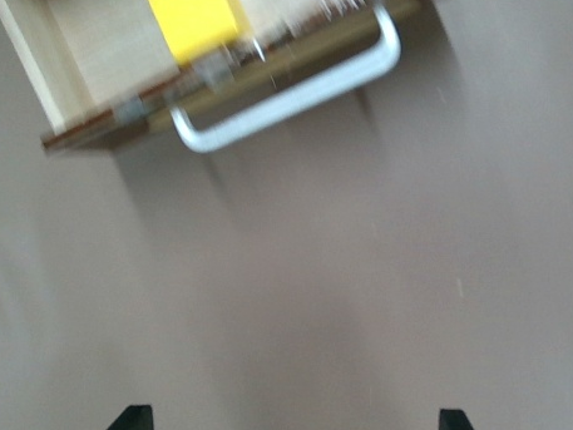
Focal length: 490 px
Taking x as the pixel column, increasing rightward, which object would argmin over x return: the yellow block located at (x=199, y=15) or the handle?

the yellow block

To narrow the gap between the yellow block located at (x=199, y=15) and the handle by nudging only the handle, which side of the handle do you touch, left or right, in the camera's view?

right

